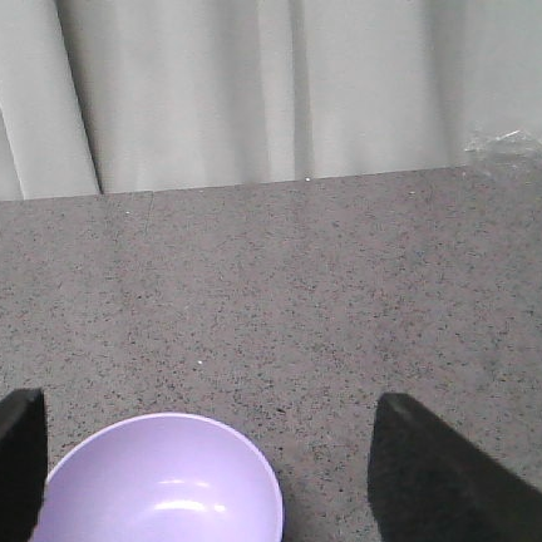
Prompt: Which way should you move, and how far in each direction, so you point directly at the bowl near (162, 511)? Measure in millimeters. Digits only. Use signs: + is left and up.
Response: 27, -186

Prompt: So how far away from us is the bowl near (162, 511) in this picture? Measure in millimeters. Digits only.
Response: 366

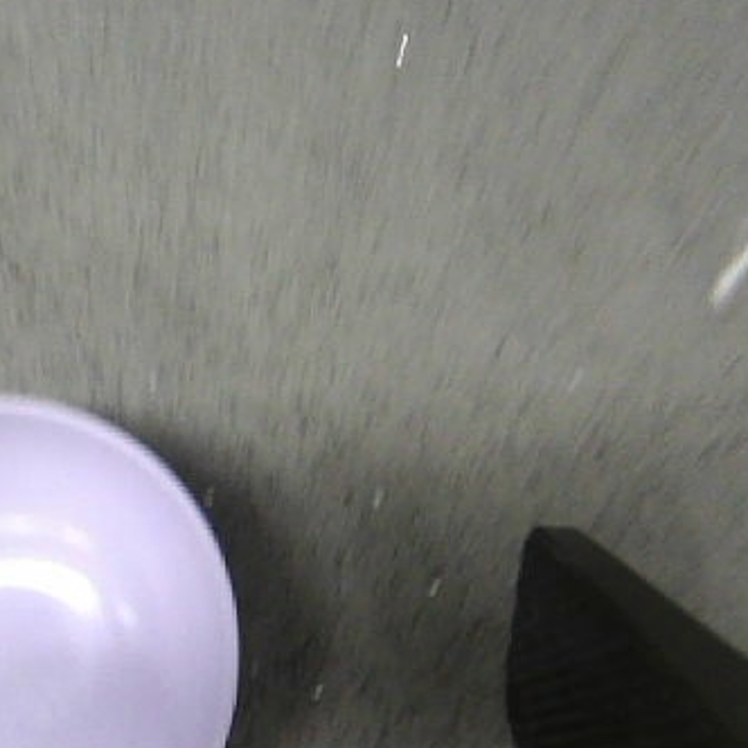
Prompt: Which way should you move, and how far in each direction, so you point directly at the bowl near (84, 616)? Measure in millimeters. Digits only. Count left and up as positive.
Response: 38, -114

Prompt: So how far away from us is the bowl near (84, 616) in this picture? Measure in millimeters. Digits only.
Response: 309

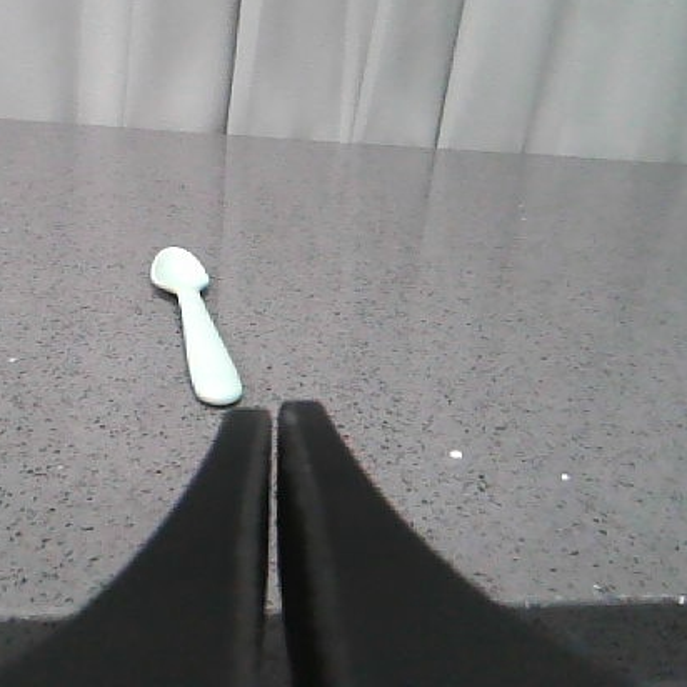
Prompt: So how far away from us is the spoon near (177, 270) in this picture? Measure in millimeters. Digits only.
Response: 466

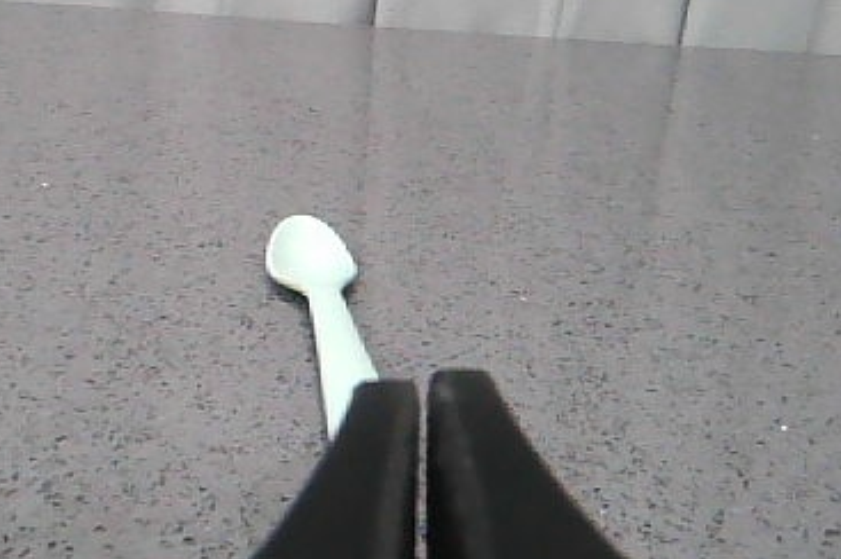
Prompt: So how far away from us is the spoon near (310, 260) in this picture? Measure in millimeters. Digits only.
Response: 411

